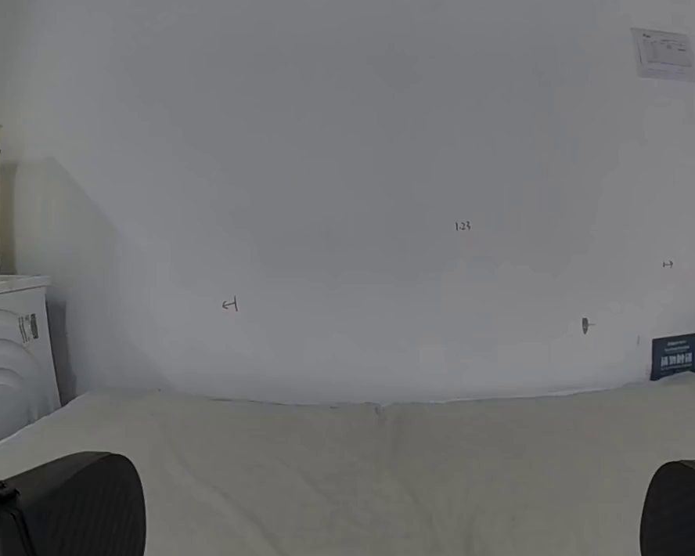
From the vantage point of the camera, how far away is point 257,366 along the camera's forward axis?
122.8 centimetres

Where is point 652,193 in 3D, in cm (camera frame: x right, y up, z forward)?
(85.1, 22.5, 103.7)

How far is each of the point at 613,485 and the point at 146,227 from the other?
131.2 centimetres

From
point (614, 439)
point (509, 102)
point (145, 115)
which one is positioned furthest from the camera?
point (145, 115)

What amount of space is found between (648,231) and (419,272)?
2.186 ft

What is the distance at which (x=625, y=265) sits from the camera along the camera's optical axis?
1067 mm

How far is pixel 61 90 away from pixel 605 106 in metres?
1.74

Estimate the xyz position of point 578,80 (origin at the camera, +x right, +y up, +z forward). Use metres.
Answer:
(0.634, 0.544, 1.036)

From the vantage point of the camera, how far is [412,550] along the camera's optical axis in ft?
1.77

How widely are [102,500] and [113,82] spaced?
150.8cm

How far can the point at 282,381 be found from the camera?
4.005ft

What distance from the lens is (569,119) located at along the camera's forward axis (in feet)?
3.45

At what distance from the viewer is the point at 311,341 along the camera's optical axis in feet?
3.93

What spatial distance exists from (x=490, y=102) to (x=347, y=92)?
388 millimetres

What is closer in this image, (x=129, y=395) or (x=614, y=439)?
(x=614, y=439)

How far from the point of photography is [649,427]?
2.525 feet

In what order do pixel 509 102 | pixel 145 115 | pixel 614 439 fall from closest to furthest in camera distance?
1. pixel 614 439
2. pixel 509 102
3. pixel 145 115

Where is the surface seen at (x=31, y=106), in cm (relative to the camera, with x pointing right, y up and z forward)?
(-116.3, 57.9, 128.5)

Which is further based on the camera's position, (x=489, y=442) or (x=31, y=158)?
(x=31, y=158)

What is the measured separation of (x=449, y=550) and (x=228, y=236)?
3.129 feet

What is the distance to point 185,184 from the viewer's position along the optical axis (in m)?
1.22

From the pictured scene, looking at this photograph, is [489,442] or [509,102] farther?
[509,102]

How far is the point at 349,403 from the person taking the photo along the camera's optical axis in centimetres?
116.1
